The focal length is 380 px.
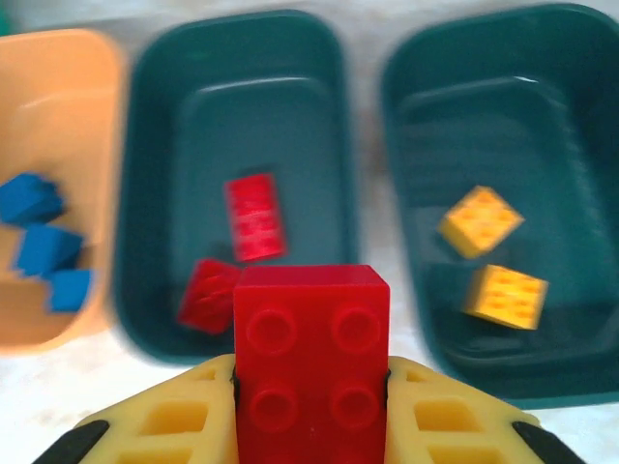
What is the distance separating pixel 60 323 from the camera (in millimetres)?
306

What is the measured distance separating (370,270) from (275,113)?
0.265 metres

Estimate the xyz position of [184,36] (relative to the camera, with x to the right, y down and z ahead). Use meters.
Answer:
(-0.095, -0.151, 0.284)

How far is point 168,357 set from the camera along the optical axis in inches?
9.01

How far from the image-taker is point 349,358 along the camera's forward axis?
7.8 centimetres

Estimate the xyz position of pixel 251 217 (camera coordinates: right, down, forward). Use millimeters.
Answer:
(-43, -14, 287)

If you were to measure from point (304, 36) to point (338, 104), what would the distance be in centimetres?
5.7

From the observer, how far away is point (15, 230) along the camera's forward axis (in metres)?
0.333

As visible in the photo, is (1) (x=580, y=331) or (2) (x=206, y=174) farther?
(2) (x=206, y=174)

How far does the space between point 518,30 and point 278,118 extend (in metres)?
0.188

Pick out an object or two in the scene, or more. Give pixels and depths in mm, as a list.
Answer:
- orange bin (68, 107): 355 mm
- red brick (311, 338): 77 mm

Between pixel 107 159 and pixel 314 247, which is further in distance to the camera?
pixel 107 159

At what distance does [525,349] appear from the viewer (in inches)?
10.29

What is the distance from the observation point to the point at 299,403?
0.256 ft

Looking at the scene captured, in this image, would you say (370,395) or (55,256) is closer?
(370,395)

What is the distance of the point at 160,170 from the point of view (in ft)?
0.993

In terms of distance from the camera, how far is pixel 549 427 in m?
0.253

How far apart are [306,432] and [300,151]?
262 millimetres
